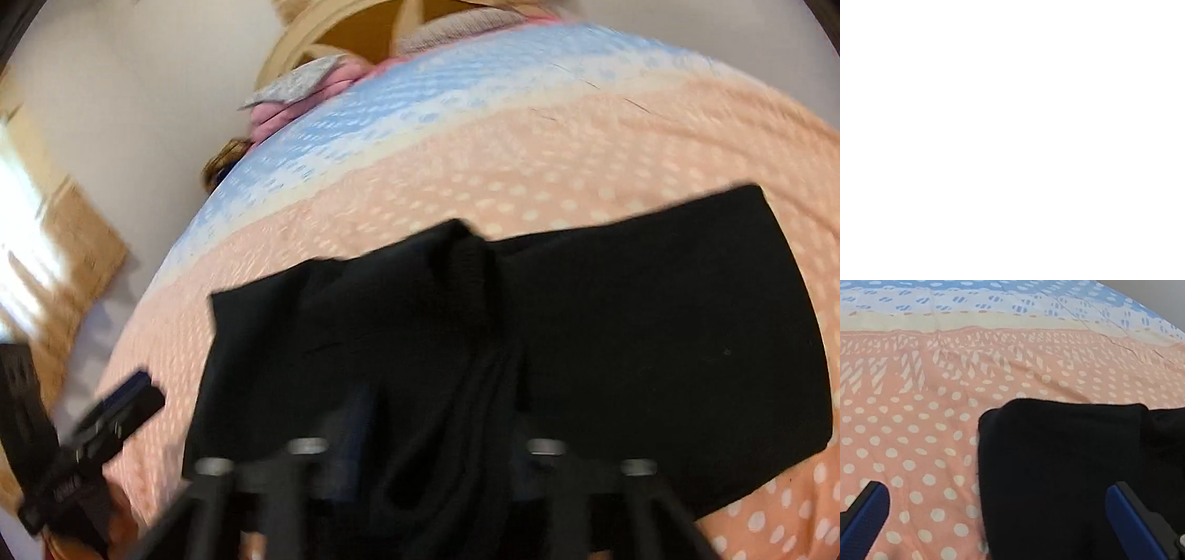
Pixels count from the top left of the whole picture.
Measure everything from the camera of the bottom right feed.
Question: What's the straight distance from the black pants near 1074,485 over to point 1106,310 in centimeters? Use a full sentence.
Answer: A string stretched from the black pants near 1074,485 to point 1106,310 would measure 60.0 cm.

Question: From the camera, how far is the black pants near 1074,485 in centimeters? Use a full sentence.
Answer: The camera is separated from the black pants near 1074,485 by 16.9 cm.

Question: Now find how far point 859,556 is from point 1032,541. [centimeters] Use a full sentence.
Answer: The straight-line distance between point 1032,541 and point 859,556 is 9.4 cm.

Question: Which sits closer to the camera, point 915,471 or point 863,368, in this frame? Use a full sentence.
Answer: Between point 915,471 and point 863,368, the one that comes first in depth is point 915,471.

